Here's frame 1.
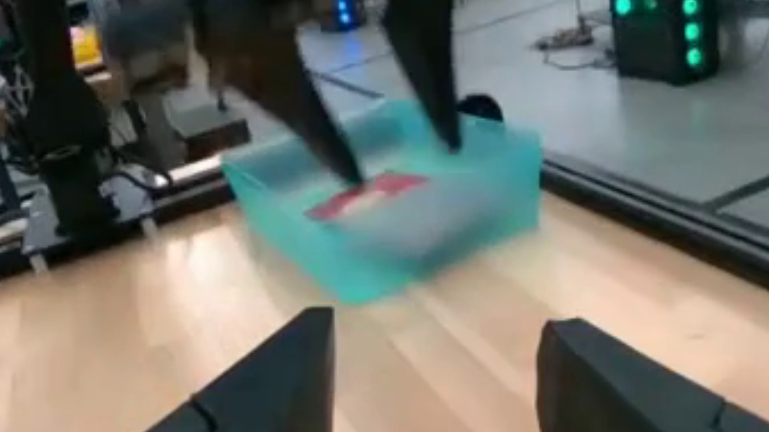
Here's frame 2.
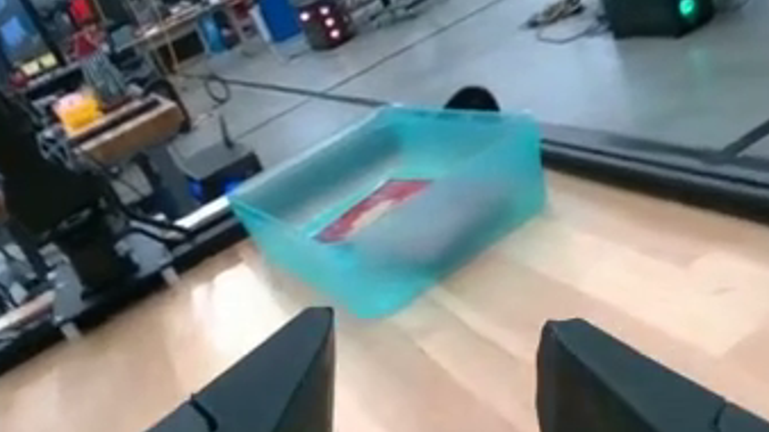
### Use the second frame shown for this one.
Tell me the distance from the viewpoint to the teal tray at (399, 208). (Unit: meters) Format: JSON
{"value_m": 0.491}

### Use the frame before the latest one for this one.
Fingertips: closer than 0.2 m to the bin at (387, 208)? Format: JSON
{"value": false}

